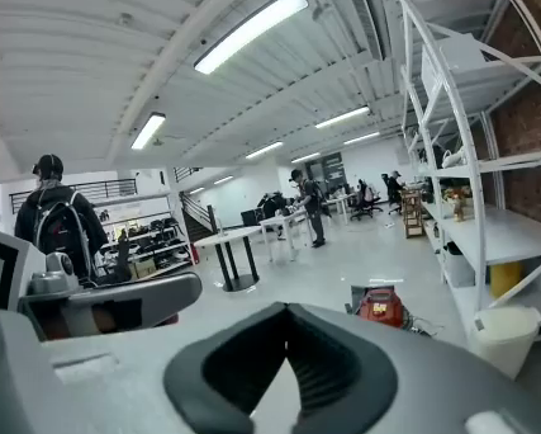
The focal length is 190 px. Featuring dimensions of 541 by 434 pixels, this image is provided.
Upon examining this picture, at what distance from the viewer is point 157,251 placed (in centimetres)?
383.2

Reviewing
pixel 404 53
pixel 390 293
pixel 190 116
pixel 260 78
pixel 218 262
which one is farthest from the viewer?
pixel 218 262

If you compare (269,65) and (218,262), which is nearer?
(269,65)

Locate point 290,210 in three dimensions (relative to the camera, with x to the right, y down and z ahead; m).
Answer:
(0.385, -0.132, 3.619)

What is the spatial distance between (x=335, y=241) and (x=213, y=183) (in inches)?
145.42

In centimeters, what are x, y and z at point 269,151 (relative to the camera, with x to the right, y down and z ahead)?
(-4.9, -170.3, 482.4)

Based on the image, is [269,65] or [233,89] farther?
[233,89]

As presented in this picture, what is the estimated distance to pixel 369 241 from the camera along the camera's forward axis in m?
3.133

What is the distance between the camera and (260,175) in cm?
481.5

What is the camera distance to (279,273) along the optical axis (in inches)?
109.80

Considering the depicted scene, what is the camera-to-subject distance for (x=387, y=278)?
70.20 inches

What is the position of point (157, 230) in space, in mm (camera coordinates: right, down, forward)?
(-2451, 301, 3894)

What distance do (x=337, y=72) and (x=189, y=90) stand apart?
2.178 m

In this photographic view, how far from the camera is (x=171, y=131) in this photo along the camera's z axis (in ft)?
11.074

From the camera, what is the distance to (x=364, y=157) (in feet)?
15.231

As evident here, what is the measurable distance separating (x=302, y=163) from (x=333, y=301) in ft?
13.774

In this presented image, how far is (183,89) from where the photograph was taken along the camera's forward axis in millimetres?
2267

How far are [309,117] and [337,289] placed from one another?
3.956 metres

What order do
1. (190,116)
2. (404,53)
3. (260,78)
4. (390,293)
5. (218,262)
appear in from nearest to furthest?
(390,293), (404,53), (260,78), (190,116), (218,262)

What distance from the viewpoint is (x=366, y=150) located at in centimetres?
457.6

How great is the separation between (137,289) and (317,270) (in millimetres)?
2610

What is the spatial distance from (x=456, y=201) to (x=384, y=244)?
190.9cm

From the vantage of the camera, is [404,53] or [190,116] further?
[190,116]
